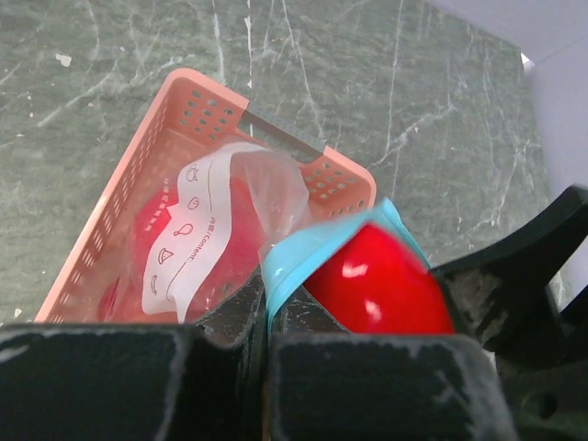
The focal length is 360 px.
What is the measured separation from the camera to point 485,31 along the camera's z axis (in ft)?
2.253

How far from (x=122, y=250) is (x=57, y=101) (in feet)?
0.469

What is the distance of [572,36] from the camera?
0.690 metres

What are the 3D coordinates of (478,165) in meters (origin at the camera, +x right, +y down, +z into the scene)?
(0.299, -0.092, 0.578)

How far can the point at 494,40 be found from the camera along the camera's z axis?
2.283ft

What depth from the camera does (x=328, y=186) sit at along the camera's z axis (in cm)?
37.4

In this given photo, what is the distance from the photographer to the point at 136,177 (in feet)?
1.025

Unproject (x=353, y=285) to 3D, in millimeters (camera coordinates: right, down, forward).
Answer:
(25, 26, 150)

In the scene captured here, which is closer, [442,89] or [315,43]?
[315,43]

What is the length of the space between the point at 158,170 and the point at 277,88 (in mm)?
177

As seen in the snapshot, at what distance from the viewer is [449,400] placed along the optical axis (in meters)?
0.032

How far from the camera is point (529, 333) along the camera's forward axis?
185 mm

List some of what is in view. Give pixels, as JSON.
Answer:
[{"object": "bag", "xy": [266, 188]}]

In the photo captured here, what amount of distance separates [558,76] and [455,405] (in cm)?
92.1

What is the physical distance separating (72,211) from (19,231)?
0.039 metres

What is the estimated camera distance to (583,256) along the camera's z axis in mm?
657

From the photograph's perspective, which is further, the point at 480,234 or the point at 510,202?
the point at 510,202

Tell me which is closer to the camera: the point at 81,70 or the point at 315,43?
the point at 81,70
